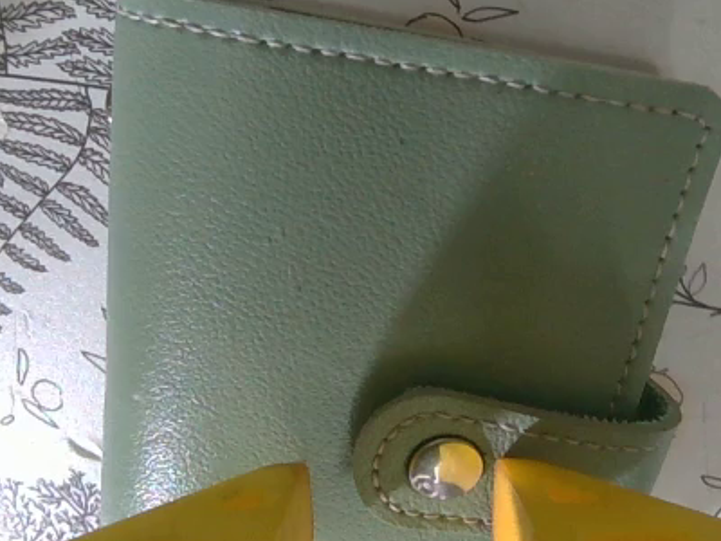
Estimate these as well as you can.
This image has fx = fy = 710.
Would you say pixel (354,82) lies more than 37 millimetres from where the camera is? yep
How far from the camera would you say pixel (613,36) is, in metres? 0.092 metres.
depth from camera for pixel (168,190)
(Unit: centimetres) Estimated at 8.9 centimetres.
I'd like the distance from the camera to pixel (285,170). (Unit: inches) Close to 3.4 inches.
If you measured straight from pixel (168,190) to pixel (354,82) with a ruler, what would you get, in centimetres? About 2.7 centimetres, straight-line.
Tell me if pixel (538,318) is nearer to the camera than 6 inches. yep
